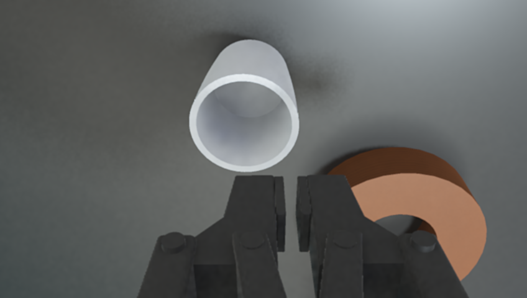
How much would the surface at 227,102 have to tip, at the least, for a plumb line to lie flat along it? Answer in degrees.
90°
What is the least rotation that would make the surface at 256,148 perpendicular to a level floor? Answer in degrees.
2°
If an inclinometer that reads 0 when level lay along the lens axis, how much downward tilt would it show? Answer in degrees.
60°
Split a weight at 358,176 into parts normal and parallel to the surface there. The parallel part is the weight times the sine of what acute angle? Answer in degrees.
90°
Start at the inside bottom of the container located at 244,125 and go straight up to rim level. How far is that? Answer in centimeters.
3.1 centimetres
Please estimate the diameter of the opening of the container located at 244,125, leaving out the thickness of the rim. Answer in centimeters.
2.8 centimetres
